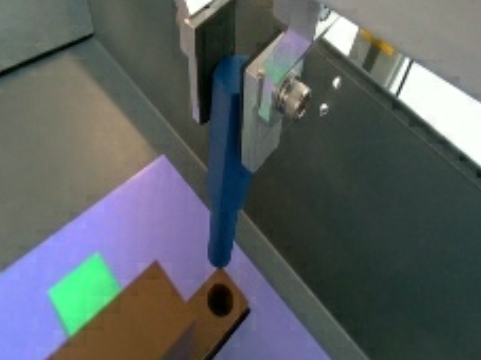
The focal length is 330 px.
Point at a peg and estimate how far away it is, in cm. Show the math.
Location: (225, 157)
Edge pixels: (229, 56), (229, 261)
Apparent size = 261 - 56 = 205 px
Actual size ≈ 10.0 cm
Depth = focal length * actual size / apparent size = 330 * 10.0 / 205 = 16.1 cm
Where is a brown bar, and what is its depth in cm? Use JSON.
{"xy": [134, 358], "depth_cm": 13.9}
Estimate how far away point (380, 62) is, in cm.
27.5
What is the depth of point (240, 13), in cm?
30.0
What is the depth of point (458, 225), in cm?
22.8
